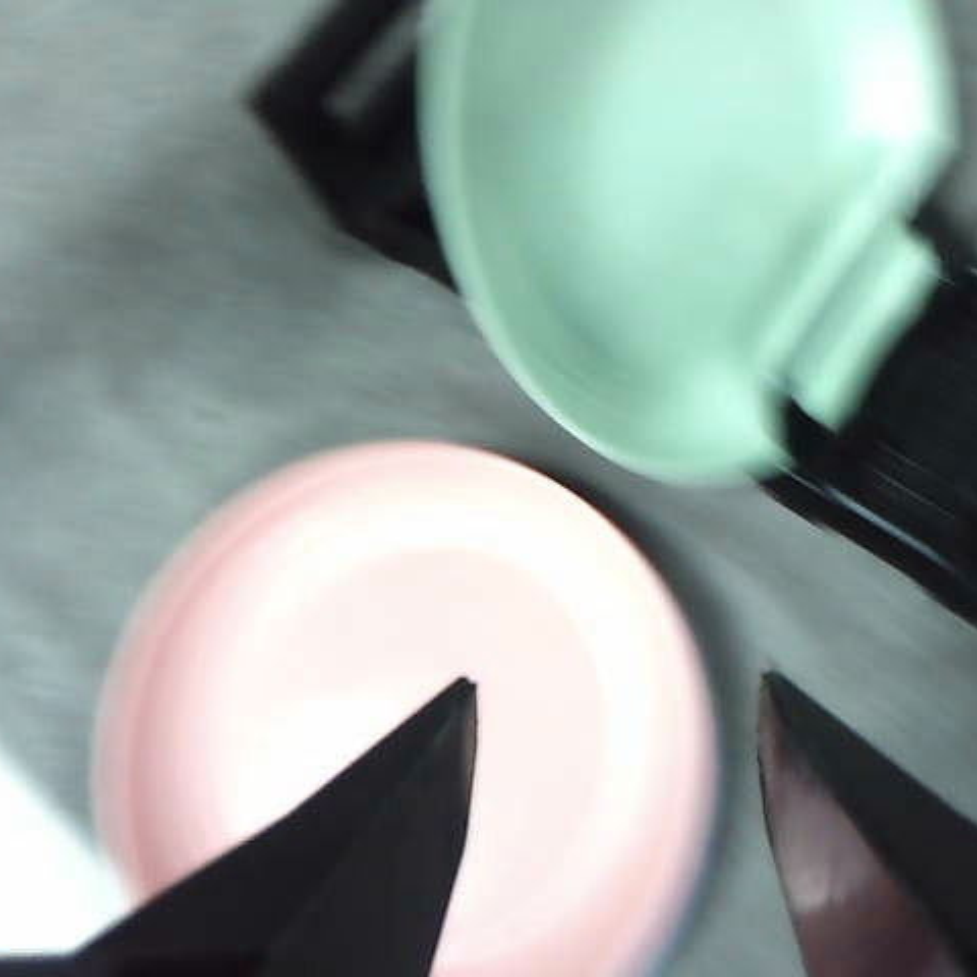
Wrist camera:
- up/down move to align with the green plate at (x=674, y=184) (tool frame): 5.5 centimetres up
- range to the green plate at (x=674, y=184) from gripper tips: 22.5 centimetres
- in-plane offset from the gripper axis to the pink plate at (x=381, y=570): 8.8 centimetres left, 8.5 centimetres down
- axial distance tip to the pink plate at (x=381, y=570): 21.0 centimetres
